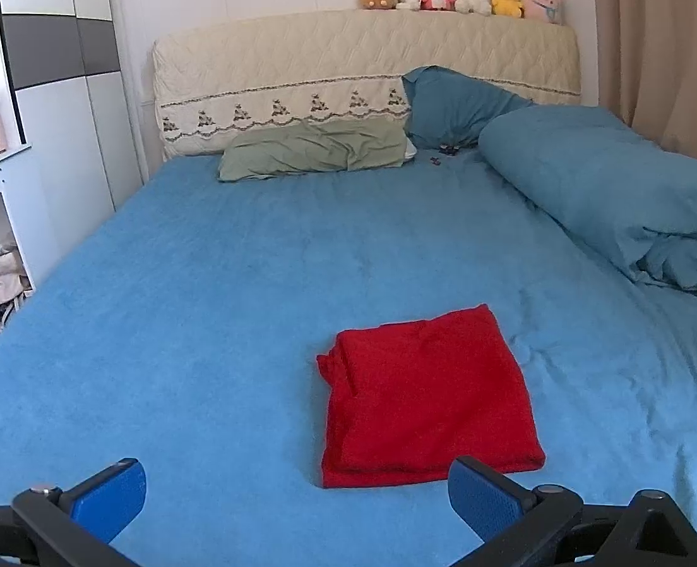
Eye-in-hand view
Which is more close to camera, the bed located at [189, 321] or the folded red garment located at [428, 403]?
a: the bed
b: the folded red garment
b
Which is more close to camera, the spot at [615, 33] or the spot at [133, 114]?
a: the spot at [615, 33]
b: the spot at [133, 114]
a
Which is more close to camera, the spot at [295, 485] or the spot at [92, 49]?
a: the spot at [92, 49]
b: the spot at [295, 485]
b
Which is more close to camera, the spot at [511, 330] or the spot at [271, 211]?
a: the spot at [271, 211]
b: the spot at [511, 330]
b
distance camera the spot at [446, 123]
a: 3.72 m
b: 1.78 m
b
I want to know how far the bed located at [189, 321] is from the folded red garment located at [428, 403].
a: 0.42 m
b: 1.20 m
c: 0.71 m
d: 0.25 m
a
